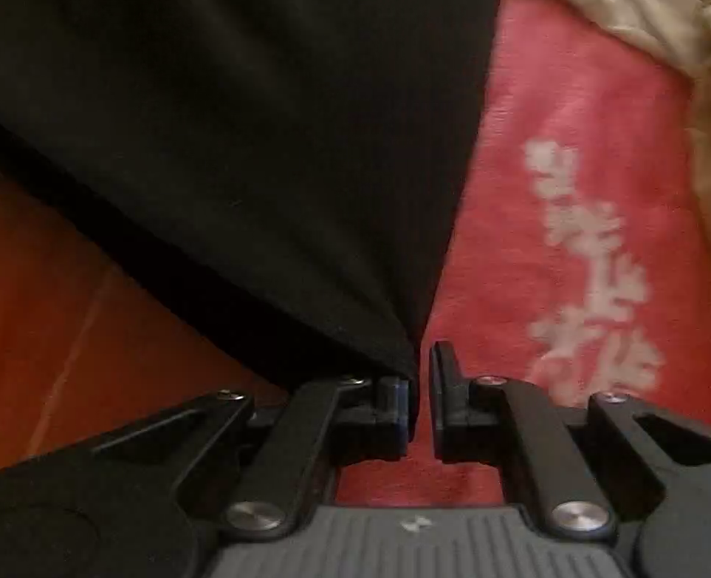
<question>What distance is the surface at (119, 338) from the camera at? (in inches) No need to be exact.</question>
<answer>approx. 7 inches</answer>
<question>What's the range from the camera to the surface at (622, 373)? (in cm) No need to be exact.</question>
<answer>approx. 19 centimeters</answer>
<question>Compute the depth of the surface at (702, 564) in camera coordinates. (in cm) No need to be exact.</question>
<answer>approx. 4 centimeters</answer>
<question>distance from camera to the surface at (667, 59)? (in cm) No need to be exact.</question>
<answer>approx. 26 centimeters</answer>
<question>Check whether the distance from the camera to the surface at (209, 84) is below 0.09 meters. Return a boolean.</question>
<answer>false</answer>
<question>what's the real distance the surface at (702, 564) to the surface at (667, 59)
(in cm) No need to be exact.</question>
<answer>approx. 31 centimeters</answer>
